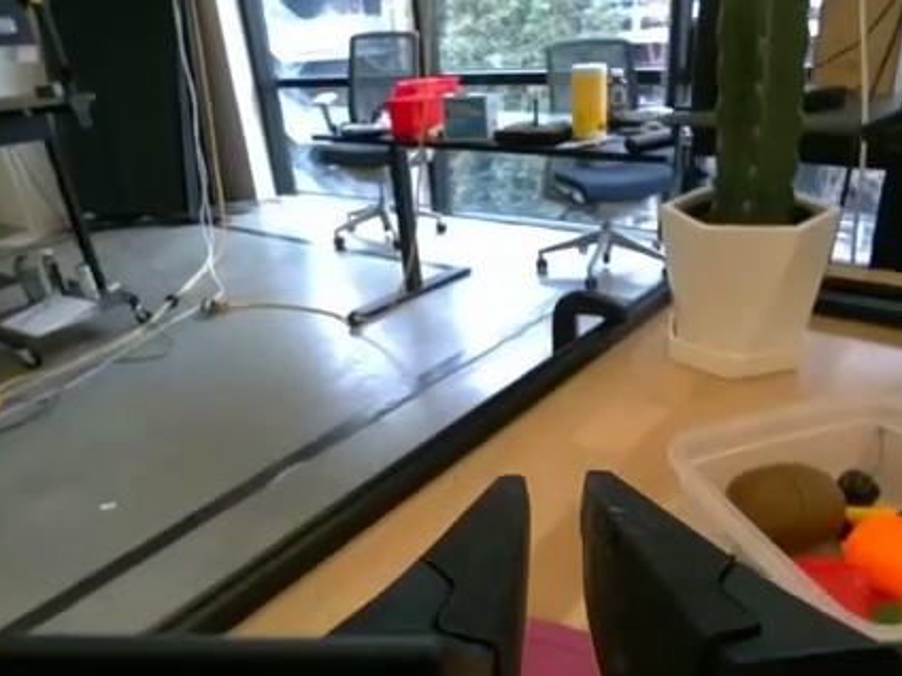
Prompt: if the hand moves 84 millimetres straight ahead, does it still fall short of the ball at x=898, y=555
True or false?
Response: True.

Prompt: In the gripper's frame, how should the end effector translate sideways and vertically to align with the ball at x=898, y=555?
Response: Right: 0.188 metres; down: 0.136 metres.

